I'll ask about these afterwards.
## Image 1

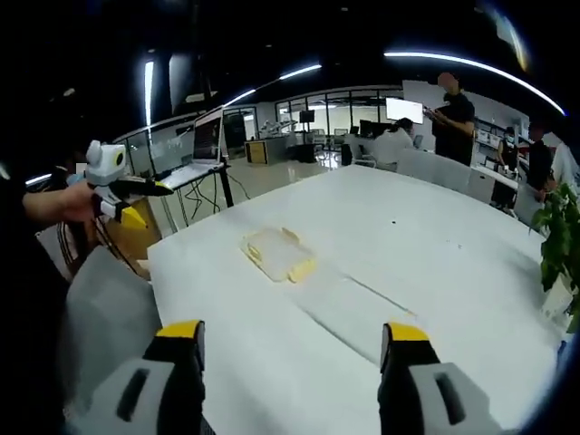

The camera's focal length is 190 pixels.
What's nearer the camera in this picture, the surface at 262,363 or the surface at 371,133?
the surface at 262,363
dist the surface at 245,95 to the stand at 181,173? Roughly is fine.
around 584 cm
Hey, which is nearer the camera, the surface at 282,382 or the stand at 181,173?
the surface at 282,382
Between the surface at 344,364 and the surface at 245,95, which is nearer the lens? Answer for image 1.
the surface at 344,364
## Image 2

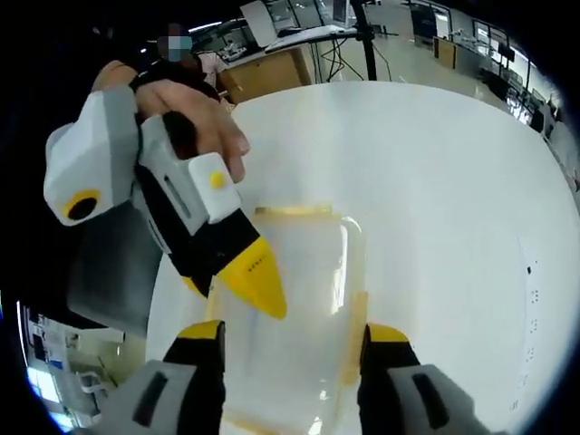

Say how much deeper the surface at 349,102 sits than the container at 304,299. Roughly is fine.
around 13 cm
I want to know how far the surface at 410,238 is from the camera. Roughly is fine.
around 18 cm
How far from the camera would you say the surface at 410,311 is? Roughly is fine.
around 15 cm
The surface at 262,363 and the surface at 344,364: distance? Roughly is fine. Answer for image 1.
around 11 cm
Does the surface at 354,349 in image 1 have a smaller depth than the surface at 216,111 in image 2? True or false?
false
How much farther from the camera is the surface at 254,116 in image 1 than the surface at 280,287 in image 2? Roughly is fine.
524 cm
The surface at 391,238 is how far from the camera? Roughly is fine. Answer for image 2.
around 19 cm
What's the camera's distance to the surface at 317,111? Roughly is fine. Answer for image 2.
around 33 cm
